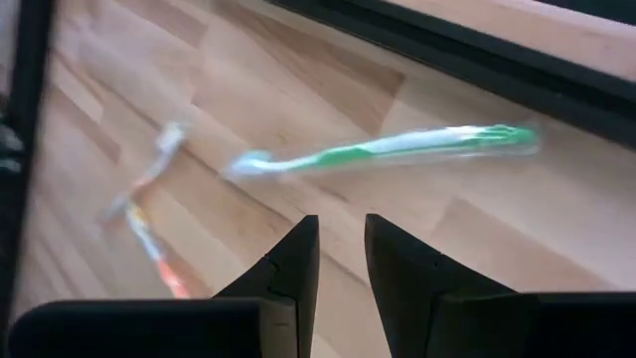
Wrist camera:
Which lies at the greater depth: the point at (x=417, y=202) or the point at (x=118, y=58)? point at (x=118, y=58)
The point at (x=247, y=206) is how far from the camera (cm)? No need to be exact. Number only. 25
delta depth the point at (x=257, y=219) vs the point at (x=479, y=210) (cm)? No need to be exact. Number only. 8
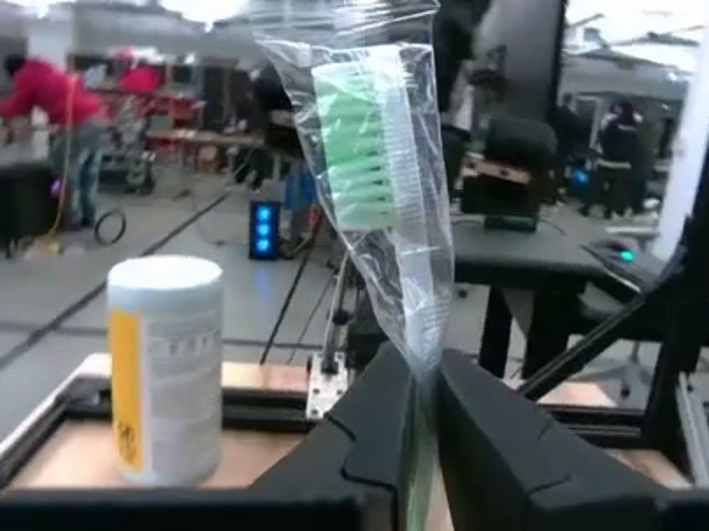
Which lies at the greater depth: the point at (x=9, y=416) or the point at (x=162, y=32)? point at (x=162, y=32)
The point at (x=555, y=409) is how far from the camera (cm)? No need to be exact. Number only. 74
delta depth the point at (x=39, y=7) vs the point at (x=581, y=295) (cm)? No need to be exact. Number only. 340
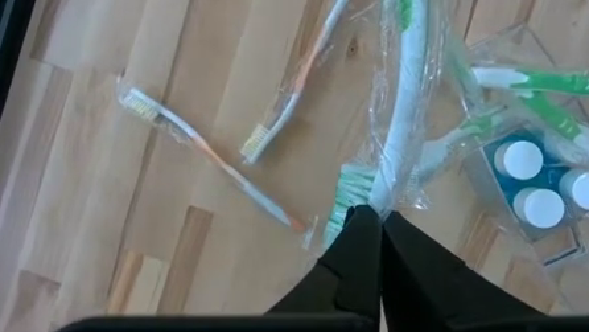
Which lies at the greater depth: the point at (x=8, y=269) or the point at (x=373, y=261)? point at (x=8, y=269)
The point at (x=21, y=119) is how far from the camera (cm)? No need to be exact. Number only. 39
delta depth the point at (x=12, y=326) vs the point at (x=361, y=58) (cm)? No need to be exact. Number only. 6
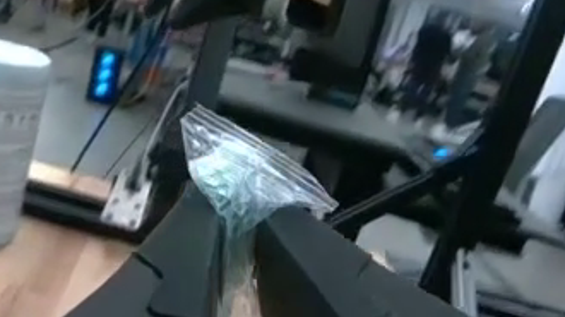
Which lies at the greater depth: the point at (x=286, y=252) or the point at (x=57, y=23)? point at (x=57, y=23)
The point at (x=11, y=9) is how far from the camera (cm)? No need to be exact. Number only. 469
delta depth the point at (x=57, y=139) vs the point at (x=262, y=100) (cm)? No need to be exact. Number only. 223
